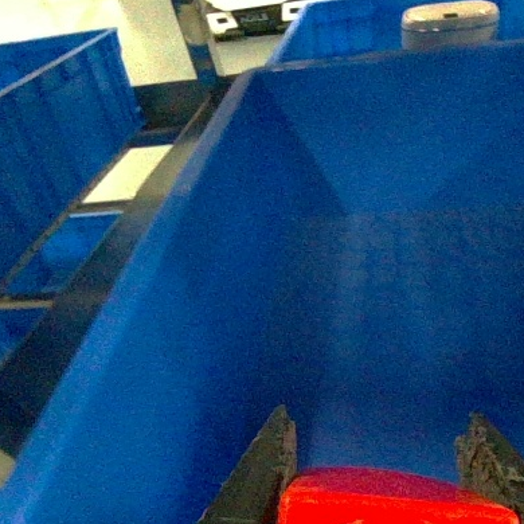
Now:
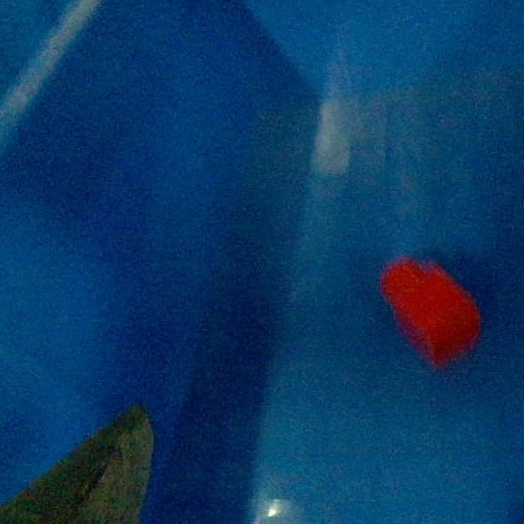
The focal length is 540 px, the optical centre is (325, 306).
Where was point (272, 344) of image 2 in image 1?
[312, 391]
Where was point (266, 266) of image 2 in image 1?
[305, 333]
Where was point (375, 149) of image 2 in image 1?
[388, 254]
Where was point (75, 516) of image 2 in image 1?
on the gripper
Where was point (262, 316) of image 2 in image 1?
[303, 370]
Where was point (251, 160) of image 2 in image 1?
[291, 253]
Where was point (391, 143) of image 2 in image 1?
[401, 250]
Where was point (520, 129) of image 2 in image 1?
[496, 249]
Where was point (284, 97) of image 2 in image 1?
[316, 208]
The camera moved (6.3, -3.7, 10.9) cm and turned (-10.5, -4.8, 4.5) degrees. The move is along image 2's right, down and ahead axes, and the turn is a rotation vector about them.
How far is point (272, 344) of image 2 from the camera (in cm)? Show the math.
Same point in image 1: (312, 391)
Lens distortion: small
With the camera's turn undone = (312, 391) rotated by (10.5, 4.8, -4.5) degrees = (360, 290)
Parallax in x = 360 − 272 = 88 px
Pixels from centre = 360 − 325 = 35 px
Depth = (focal length × move right − pixels from centre × move ahead) ÷ parallax = (540 × 6.3 − 35 × 10.9) ÷ 88 = (3402 − 381.5) ÷ 88 = 3020.5 ÷ 88 = 34.3 cm
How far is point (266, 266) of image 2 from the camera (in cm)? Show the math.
Same point in image 1: (305, 333)
Lens distortion: small
With the camera's turn undone = (305, 333) rotated by (10.5, 4.8, -4.5) degrees = (349, 233)
Parallax in x = 349 − 266 = 83 px
Pixels from centre = 349 − 325 = 24 px
Depth = (focal length × move right − pixels from centre × move ahead) ÷ parallax = (540 × 6.3 − 24 × 10.9) ÷ 83 = (3402 − 261.6) ÷ 83 = 3140.4 ÷ 83 = 37.8 cm
